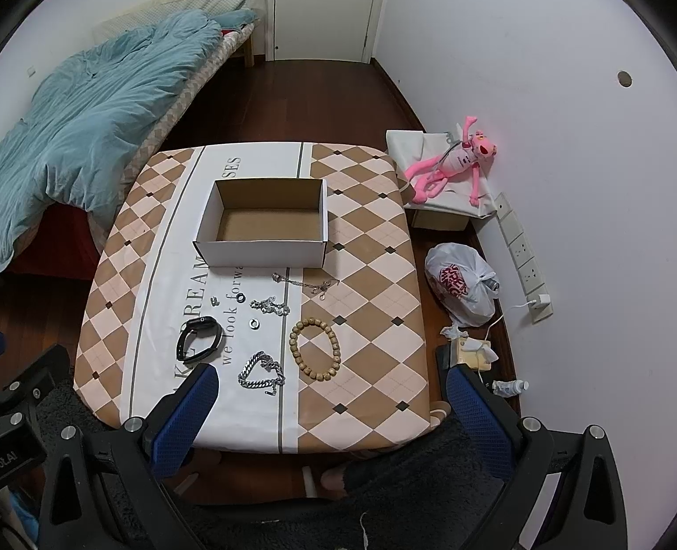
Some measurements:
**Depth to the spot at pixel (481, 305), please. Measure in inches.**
30

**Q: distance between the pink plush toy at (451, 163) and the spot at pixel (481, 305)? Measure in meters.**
0.51

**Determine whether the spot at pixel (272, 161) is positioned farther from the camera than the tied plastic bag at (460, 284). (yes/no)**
No.

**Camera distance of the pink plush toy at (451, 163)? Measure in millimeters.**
874

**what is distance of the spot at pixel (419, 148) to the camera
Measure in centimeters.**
99

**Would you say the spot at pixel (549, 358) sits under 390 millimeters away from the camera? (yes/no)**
No.

